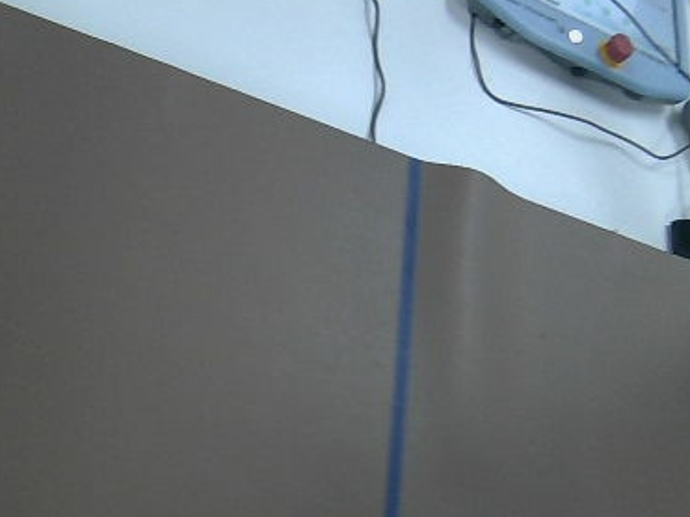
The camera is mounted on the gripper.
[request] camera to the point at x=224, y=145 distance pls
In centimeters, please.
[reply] 58.0 centimeters
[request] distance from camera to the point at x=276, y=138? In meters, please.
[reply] 0.602 meters
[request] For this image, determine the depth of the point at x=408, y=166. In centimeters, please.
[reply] 65.1 centimeters
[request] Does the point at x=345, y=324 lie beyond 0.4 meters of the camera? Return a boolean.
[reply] true
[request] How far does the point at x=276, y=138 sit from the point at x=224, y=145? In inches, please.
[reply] 1.6 inches
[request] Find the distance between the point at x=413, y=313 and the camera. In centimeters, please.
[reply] 59.9 centimeters
